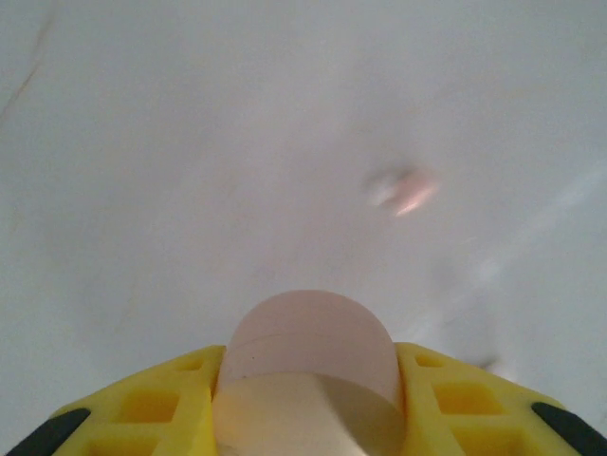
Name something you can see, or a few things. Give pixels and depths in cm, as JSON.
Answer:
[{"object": "pink case", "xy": [308, 347], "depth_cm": 6.8}]

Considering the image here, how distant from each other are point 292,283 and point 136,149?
0.106 metres

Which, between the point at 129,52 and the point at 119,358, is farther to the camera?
the point at 119,358

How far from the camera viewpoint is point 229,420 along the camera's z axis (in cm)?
7.0

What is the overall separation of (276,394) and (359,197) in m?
0.133

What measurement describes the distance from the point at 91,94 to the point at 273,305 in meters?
0.167

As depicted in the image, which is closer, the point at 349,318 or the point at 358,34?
the point at 349,318

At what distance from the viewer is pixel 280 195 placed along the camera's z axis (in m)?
0.190

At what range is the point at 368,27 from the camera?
17.3 cm

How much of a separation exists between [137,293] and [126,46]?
12.6cm

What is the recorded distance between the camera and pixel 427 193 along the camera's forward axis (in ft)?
0.609

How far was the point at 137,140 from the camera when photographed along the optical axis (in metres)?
0.188

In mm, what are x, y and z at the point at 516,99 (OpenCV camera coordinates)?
(101, -61, 176)

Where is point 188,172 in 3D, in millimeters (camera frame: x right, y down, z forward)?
(-59, -28, 190)

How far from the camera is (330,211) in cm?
19.0

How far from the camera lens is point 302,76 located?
17.9 centimetres

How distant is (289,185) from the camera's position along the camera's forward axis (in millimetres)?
189

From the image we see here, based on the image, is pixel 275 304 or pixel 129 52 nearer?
pixel 275 304
